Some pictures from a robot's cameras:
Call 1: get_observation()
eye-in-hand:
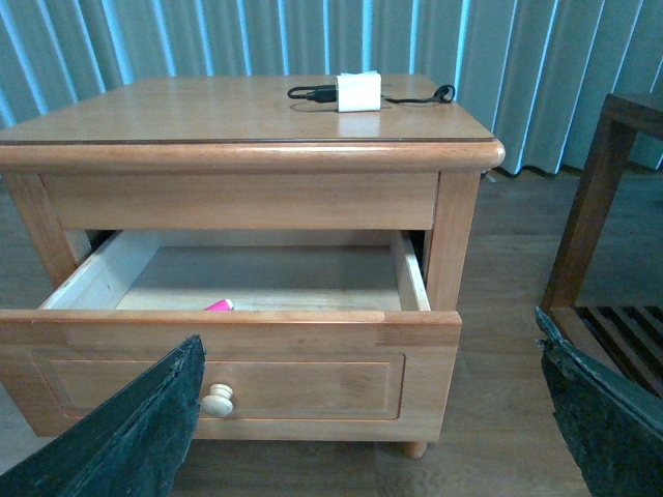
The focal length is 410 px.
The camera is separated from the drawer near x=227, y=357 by 323 millimetres.
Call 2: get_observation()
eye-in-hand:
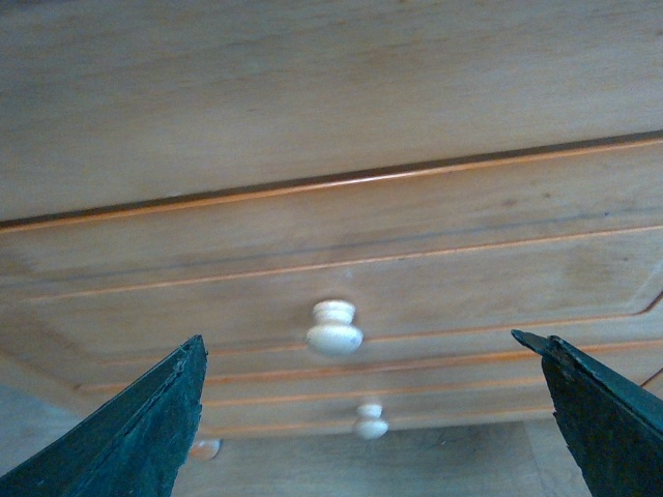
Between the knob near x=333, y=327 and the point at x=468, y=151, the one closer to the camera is the point at x=468, y=151.
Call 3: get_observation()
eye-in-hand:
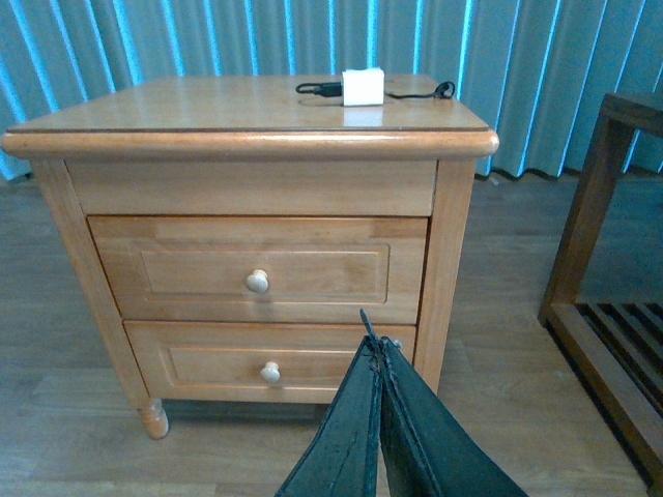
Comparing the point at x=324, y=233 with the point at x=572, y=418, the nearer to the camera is the point at x=324, y=233.
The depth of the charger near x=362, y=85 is 470 millimetres.
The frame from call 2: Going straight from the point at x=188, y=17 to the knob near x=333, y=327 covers 124 millimetres.
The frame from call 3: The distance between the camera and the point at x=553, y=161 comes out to 1606 millimetres.
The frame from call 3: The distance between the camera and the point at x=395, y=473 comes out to 78 millimetres.
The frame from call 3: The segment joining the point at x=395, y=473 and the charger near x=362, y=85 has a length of 457 millimetres.
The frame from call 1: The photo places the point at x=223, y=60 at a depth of 1395 millimetres.
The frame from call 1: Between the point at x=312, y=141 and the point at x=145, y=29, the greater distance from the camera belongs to the point at x=145, y=29.
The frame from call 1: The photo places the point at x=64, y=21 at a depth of 1278 millimetres.
